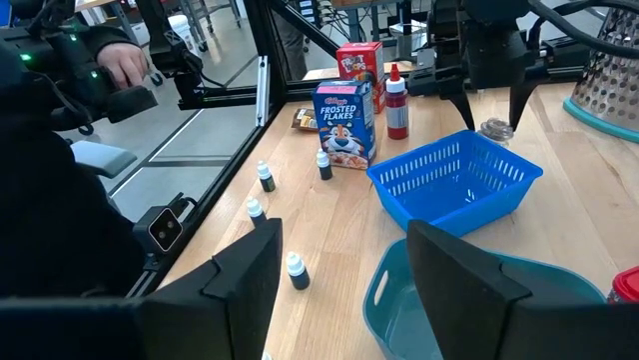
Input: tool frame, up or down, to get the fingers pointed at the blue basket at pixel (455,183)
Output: Down
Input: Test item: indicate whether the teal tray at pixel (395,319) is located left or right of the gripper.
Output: Right
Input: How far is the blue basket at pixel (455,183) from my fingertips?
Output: 35.7 cm
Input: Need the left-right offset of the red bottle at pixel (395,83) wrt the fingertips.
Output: 10.4 cm to the right
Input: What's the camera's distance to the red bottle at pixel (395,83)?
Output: 47.9 cm
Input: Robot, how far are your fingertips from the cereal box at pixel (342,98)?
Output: 34.1 cm
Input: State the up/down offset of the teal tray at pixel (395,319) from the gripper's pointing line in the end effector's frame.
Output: 16.6 cm down
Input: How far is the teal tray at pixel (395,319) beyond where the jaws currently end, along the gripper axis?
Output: 13.4 cm
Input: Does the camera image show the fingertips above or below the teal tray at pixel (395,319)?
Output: Above
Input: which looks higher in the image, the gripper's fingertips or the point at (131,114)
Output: The point at (131,114)
